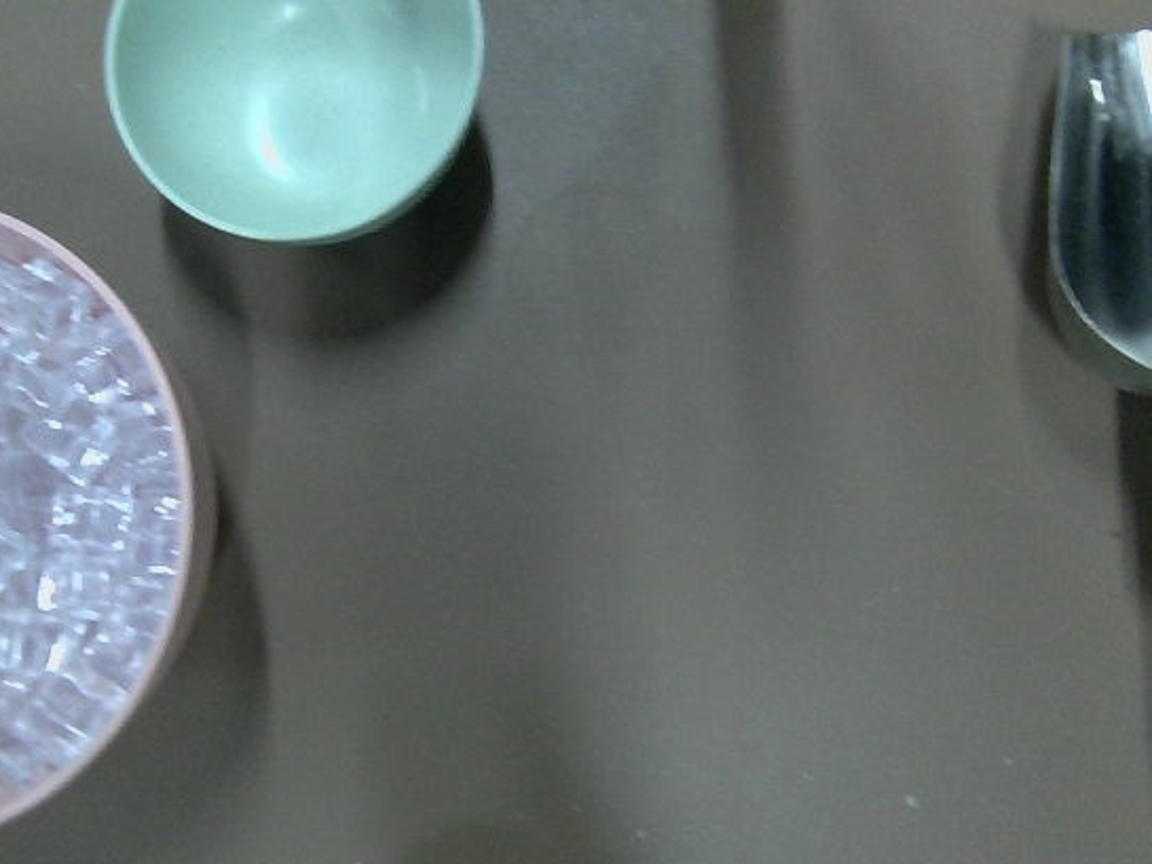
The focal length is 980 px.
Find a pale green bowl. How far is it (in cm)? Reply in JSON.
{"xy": [292, 70], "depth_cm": 39.3}
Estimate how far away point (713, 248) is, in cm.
37.4
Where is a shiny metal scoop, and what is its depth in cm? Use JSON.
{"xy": [1110, 134], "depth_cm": 33.6}
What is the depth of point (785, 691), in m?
0.359
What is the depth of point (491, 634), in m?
0.371
